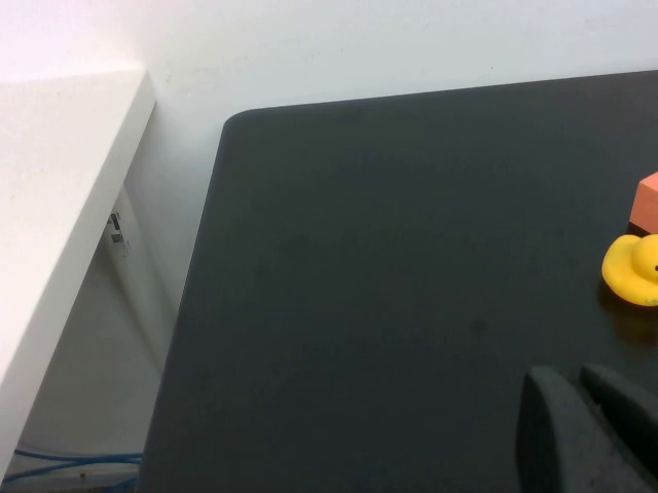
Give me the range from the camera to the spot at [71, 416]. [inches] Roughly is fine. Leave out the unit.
47
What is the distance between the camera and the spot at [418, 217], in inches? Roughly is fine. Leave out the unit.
21
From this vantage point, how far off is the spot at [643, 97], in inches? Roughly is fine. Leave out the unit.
26
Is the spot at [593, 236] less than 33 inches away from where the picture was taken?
Yes
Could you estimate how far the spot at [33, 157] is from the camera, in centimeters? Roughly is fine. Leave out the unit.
59
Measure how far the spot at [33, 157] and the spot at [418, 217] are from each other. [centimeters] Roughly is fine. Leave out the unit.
36
